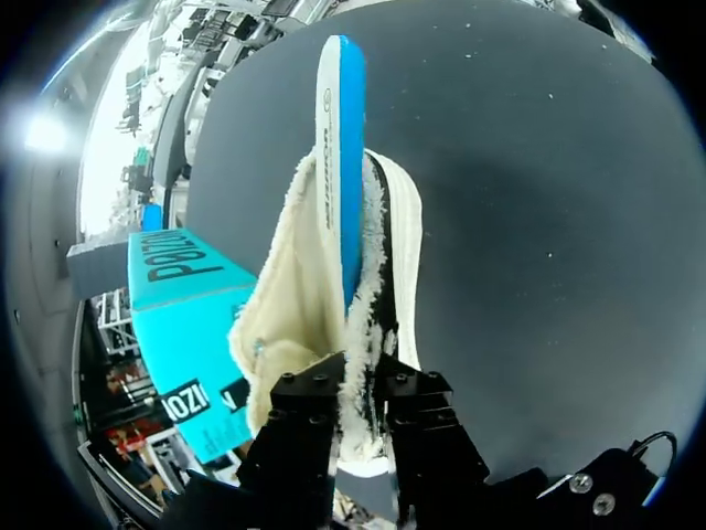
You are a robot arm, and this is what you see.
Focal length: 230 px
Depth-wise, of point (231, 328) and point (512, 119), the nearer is point (512, 119).
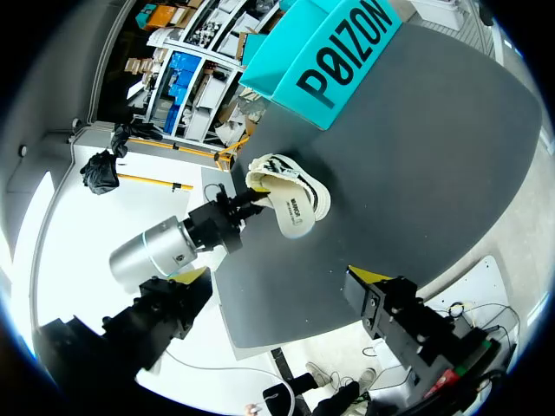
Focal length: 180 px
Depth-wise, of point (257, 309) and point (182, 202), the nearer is point (257, 309).
